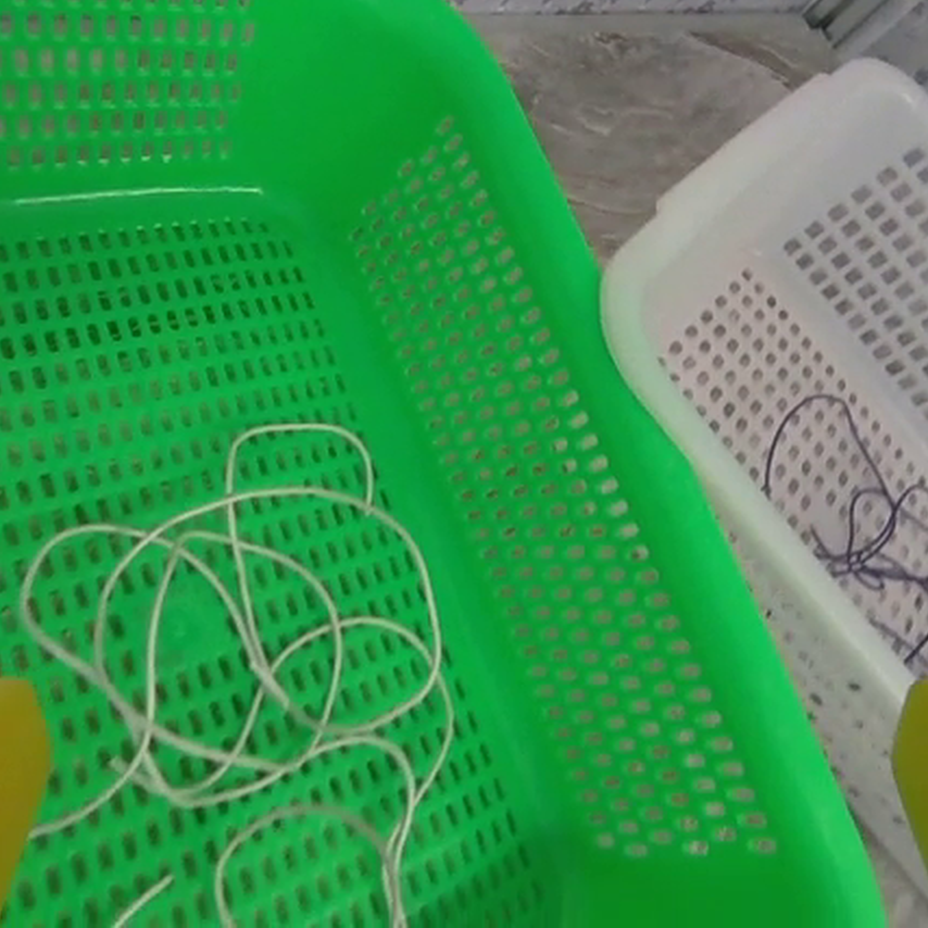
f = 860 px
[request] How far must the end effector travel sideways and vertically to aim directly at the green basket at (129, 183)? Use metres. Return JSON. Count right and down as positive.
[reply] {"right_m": -0.119, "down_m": -0.014}
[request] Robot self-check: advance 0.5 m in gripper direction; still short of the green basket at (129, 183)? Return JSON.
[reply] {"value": false}
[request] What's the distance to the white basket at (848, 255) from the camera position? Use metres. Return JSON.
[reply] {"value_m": 0.432}
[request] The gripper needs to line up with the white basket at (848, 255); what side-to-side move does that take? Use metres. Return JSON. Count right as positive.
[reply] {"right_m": 0.194}
